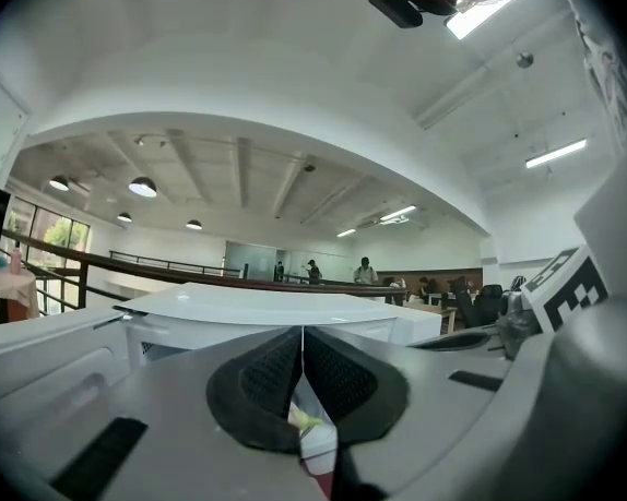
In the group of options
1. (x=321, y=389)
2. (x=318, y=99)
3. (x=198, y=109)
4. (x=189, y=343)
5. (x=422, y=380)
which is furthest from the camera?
(x=318, y=99)

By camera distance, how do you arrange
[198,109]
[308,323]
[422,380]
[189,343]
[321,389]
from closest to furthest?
[422,380]
[321,389]
[189,343]
[308,323]
[198,109]

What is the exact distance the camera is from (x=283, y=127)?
44.18 inches

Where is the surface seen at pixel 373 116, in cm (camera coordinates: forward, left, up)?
(152.5, -71.0, 153.3)

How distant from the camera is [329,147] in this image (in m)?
1.323

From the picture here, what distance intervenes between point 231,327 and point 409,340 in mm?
230

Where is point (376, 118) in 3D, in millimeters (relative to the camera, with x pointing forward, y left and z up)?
(1544, -754, 1521)

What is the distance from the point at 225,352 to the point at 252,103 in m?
1.675

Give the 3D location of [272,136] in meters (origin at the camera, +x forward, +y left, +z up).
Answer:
(1.193, 0.335, 0.963)

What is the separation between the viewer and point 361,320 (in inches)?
8.14

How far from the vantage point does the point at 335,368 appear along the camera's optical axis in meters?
0.072

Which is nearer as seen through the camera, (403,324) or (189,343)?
(189,343)

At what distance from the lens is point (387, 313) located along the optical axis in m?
0.252

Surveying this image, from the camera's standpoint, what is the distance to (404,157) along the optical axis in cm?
170.3

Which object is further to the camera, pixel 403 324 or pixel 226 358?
pixel 403 324

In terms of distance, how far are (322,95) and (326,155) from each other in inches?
27.67

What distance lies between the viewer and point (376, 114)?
5.062 ft

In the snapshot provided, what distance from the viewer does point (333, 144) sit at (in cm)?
128.9

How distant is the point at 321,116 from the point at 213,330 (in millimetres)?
1764

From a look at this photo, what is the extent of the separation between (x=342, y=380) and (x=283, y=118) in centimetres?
159.7

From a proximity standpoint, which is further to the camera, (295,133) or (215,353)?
(295,133)

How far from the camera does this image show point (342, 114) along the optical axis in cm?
137.3

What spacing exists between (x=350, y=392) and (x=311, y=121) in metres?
1.679
